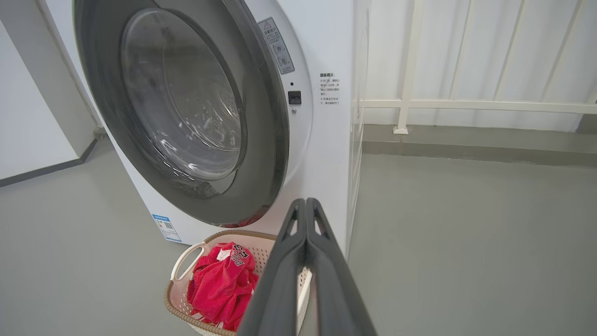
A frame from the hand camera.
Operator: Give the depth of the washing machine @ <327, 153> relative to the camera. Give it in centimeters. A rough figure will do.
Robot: about 41 cm
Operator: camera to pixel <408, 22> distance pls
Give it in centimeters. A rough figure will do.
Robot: about 105 cm
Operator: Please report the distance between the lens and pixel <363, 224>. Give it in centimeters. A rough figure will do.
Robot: about 79 cm
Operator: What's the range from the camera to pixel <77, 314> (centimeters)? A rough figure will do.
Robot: about 59 cm
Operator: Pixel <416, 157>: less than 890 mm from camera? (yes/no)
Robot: no
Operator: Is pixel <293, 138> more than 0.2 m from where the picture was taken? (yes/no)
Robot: yes
